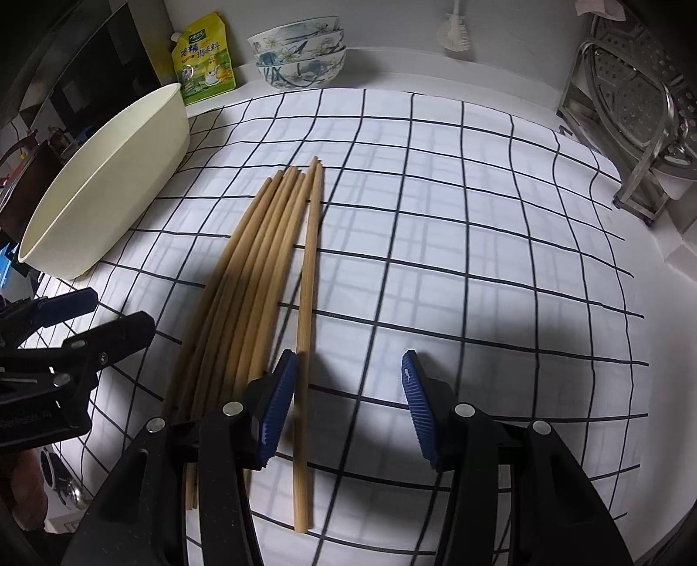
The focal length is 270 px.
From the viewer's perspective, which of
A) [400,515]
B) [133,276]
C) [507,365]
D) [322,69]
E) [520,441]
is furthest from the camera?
[322,69]

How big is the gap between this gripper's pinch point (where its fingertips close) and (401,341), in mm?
29

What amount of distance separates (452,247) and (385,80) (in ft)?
0.987

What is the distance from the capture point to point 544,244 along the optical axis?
148mm

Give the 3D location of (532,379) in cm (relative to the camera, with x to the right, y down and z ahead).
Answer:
(9.8, 4.5, 11.5)

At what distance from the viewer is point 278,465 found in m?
0.109

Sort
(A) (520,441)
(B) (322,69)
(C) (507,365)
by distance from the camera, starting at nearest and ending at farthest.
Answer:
1. (A) (520,441)
2. (C) (507,365)
3. (B) (322,69)

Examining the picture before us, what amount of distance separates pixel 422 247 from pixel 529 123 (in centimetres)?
17.8

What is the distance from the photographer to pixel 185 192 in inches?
7.89

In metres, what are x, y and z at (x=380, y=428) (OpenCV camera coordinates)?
(0.014, 0.062, 0.115)

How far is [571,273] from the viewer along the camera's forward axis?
0.137 meters

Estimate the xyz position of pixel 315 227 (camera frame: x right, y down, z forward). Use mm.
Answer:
(-22, -44, 164)

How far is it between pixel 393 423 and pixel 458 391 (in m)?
0.036

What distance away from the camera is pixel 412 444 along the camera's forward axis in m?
0.110

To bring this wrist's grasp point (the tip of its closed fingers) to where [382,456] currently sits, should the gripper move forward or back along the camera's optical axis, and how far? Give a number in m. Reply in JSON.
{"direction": "back", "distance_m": 0.020}

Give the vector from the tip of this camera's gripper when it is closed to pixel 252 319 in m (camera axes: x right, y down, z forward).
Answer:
(-0.054, -0.024, 0.010)

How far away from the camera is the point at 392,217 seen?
0.544ft

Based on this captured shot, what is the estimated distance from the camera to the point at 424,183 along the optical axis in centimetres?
17.8

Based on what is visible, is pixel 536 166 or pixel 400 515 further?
pixel 536 166

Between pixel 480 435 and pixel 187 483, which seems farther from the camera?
pixel 187 483

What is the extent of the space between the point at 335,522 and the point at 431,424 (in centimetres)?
7.8

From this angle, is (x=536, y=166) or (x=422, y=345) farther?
(x=536, y=166)

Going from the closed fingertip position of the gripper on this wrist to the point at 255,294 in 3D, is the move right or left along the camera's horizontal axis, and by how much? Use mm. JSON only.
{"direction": "left", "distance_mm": 55}

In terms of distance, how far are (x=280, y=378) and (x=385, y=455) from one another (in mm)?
62

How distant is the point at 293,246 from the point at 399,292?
2.76 inches

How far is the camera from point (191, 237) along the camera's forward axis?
0.175 m

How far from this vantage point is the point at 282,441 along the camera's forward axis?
0.377ft
